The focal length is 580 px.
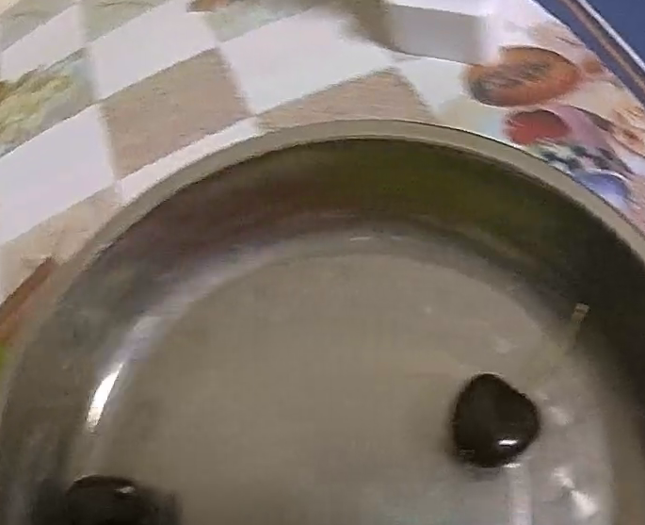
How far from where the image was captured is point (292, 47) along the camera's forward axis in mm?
269

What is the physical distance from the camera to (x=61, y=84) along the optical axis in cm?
29.9

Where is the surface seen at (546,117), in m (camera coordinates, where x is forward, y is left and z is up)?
(0.222, -0.091, 0.064)

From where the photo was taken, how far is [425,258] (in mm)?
197

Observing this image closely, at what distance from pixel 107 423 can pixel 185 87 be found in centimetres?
16.5

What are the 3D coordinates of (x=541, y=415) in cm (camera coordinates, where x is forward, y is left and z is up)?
(16.6, -6.9, -4.4)

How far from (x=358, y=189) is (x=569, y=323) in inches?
3.25

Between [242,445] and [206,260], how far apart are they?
67 millimetres

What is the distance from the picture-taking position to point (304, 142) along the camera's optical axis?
0.632 feet

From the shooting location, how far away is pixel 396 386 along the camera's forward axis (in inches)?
7.08

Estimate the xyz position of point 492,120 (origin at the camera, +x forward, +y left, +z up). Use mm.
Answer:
(225, -69, 61)

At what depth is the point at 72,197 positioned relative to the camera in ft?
0.82

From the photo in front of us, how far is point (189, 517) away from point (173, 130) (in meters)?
0.17

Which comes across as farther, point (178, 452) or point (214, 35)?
point (214, 35)

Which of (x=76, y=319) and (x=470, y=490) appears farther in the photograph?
(x=76, y=319)

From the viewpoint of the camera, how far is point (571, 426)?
0.16 meters

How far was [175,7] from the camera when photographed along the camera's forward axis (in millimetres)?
308

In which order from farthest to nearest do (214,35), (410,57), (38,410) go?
(214,35), (410,57), (38,410)

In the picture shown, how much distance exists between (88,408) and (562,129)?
0.21 metres

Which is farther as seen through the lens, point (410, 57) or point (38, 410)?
point (410, 57)

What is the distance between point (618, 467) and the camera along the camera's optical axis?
15.2 centimetres

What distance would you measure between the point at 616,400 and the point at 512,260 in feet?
0.18

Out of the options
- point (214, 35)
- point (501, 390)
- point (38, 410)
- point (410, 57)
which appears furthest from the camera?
point (214, 35)
